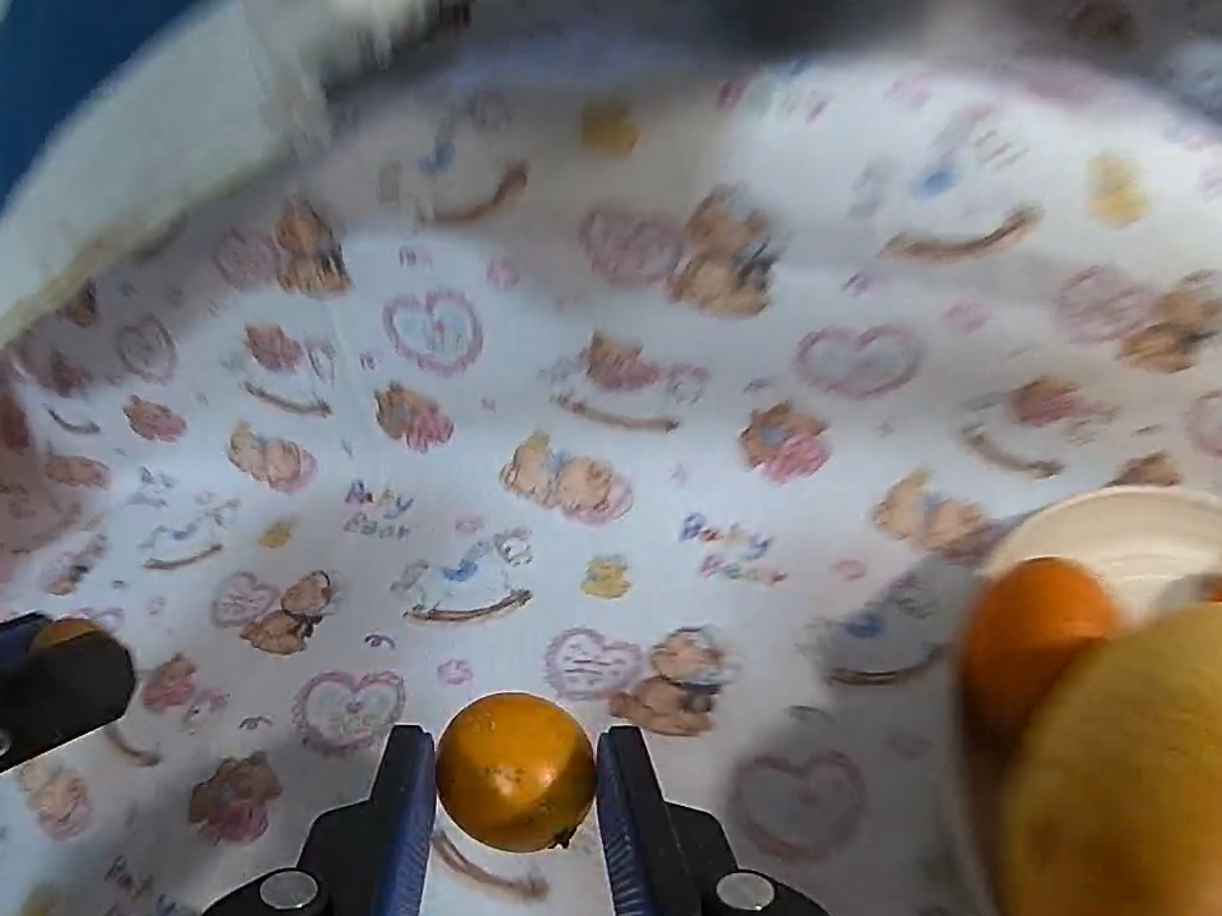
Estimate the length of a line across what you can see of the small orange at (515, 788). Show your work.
Actual size ≈ 2.8 cm
Endpoints: (515, 692), (515, 853)
Size in the image = 853 - 692 = 161 px
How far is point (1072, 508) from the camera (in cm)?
18.5
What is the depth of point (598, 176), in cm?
17.7
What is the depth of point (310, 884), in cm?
7.8
